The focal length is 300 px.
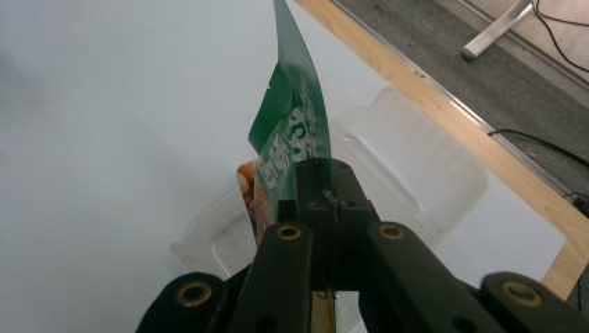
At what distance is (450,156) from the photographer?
0.34 m

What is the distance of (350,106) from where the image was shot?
37.9 cm

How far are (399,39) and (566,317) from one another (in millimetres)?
1406

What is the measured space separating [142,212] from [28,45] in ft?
0.87

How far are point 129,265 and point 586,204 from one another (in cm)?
145.5

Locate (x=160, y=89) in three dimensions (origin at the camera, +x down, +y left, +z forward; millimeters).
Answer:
(-92, 161, 362)

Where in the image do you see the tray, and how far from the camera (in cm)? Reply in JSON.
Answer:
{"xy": [409, 167], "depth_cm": 34.2}

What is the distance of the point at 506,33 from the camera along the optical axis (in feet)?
4.44

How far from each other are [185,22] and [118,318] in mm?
355

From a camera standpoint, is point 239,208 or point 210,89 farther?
point 210,89

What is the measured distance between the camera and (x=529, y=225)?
34.5 centimetres

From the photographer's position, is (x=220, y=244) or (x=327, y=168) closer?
(x=327, y=168)

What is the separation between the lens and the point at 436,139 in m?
0.34

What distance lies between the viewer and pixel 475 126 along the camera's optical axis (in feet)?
1.33

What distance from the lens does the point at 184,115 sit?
1.156 feet

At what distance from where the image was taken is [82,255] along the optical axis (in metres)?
0.29

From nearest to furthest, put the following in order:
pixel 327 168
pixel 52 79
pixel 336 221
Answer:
1. pixel 336 221
2. pixel 327 168
3. pixel 52 79

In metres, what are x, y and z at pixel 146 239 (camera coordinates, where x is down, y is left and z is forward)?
(0.073, 0.147, 0.300)

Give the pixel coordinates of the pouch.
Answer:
[292,131]
